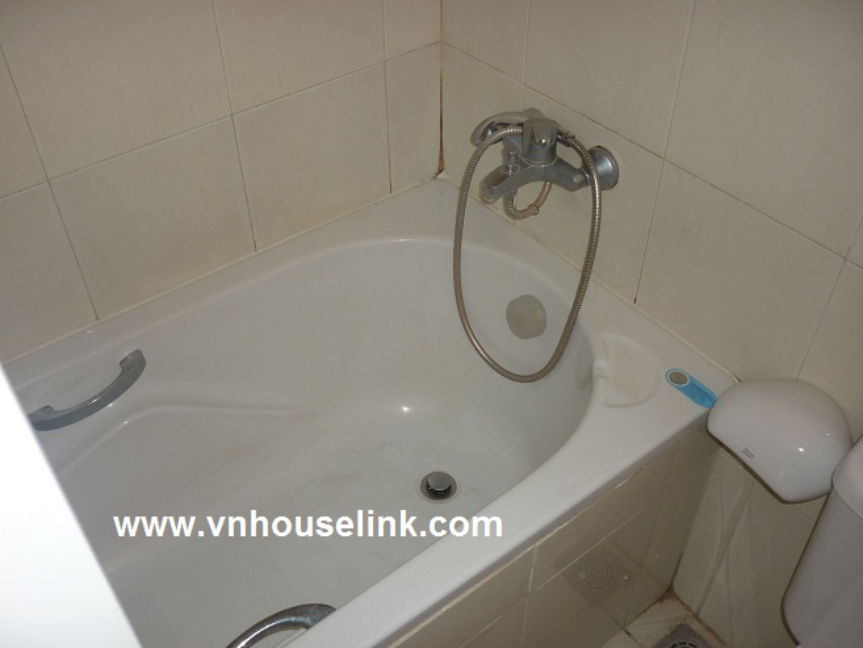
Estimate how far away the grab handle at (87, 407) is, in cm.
132.9
